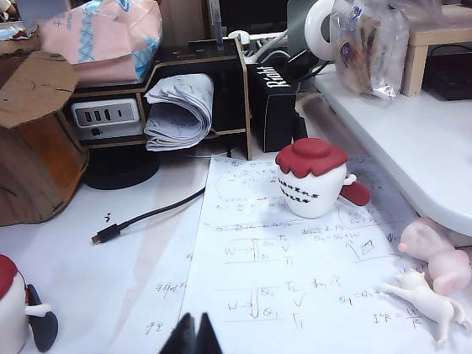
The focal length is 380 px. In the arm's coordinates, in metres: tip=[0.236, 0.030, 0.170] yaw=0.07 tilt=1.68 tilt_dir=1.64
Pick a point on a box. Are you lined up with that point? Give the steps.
Box: at (11, 155)
Spot straight below the gripper: below the picture
Error right in the picture ~ -0.204 m
Error up in the picture ~ 0.245 m
Picture right, in the arm's axes = (cos(yaw), sin(yaw)) = (cos(0.07), sin(0.07)) = (0.998, 0.070)
Picture up, in the arm's axes = (-sin(yaw), cos(yaw)) = (-0.070, 0.998)
Move = error right * picture right + error up * picture up = -0.204 * (0.998, 0.070) + 0.245 * (-0.070, 0.998) = (-0.221, 0.230) m
Goal = tip + move = (0.236, 0.030) + (-0.221, 0.230) = (0.015, 0.260) m
Length of the move = sqrt((-0.221)**2 + 0.230**2) = 0.319 m
Lined up (within 0.02 m)? 0.319 >= 0.02, so no
